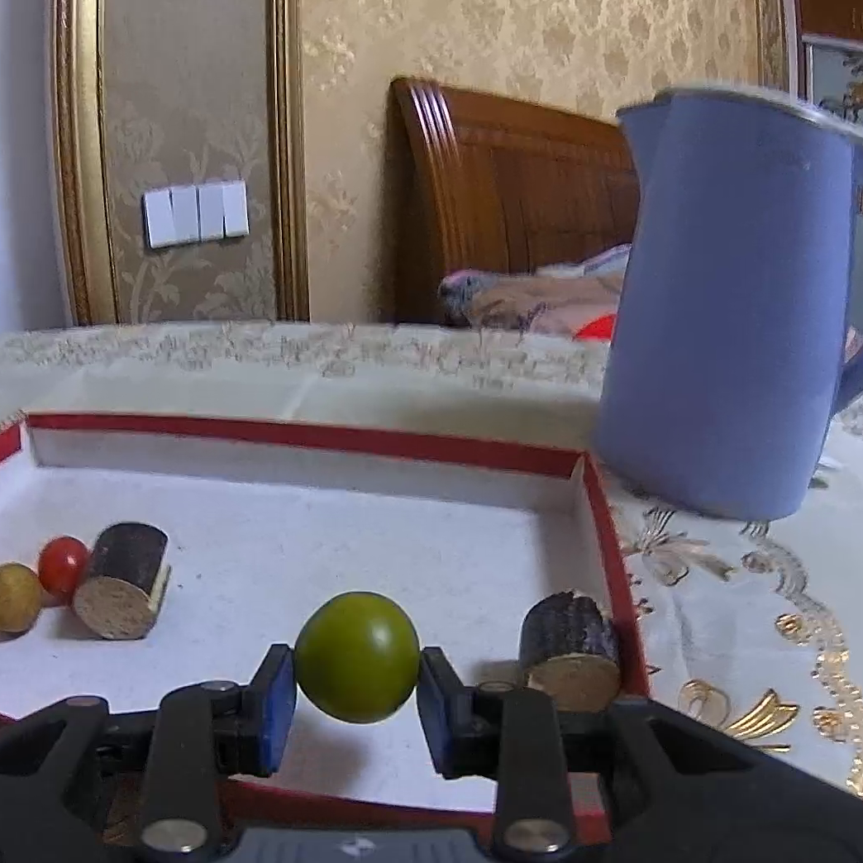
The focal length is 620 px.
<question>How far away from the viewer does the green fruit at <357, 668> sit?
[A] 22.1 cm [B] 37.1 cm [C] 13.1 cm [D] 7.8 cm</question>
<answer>C</answer>
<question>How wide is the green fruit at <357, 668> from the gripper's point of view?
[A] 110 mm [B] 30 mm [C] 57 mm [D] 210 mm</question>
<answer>B</answer>
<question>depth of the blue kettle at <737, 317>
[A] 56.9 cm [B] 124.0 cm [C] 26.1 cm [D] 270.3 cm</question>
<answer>C</answer>
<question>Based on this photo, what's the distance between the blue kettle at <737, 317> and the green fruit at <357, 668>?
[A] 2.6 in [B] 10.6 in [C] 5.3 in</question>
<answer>B</answer>
